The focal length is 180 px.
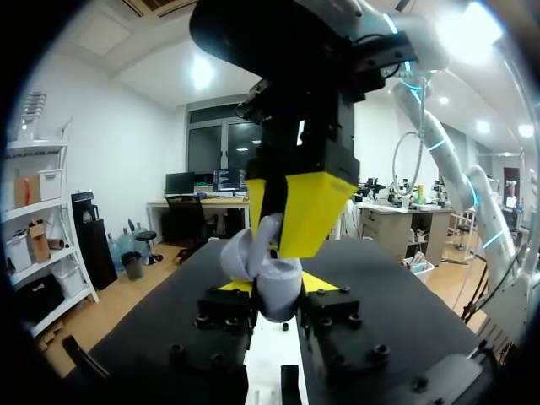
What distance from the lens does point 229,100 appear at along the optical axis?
2.644m

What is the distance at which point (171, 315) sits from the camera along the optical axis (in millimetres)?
253

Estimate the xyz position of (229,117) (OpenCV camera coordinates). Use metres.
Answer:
(-0.852, -1.576, 2.799)

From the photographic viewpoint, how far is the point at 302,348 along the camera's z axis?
20.4cm

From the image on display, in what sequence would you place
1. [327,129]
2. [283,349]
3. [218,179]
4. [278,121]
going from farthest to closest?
[218,179] → [283,349] → [278,121] → [327,129]

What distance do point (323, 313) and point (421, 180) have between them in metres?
3.229

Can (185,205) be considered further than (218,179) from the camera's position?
No

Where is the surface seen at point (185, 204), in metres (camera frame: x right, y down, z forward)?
(-0.991, -0.019, 1.720)

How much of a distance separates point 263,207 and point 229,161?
308.8 cm

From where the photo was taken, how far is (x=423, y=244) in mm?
1319

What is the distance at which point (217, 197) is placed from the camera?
2.425 meters

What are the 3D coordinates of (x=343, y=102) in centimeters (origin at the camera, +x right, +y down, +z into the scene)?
(3.0, -4.7, 6.6)

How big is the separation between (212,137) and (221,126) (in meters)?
0.273

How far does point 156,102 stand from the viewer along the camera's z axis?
6.704 feet

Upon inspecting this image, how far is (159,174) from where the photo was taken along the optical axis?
2435 millimetres

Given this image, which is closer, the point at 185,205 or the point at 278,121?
the point at 278,121

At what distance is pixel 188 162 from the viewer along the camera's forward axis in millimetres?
3000

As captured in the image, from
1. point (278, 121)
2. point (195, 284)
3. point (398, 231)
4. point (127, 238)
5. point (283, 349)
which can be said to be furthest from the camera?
point (127, 238)

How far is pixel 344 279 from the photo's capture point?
0.398 m

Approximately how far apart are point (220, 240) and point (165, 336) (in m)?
0.527

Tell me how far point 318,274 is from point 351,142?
0.428 metres

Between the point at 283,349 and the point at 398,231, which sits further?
the point at 398,231

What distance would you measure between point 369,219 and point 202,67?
2.592 metres
